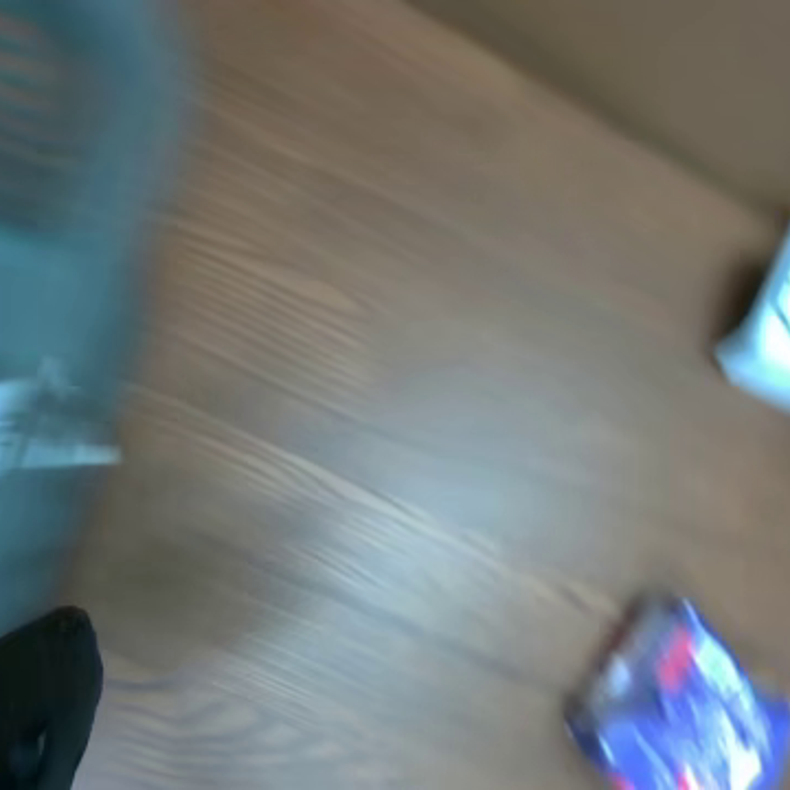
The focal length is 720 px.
If you want to line up with the purple packet at column 681, row 727, is it a left or a right move?
right
in gripper frame, up/down to the purple packet at column 681, row 727? [metres] Roughly is fine. Positive means down.
+0.34
Depth of the purple packet at column 681, row 727 from the viewer? [metres] Roughly is fine.
0.47
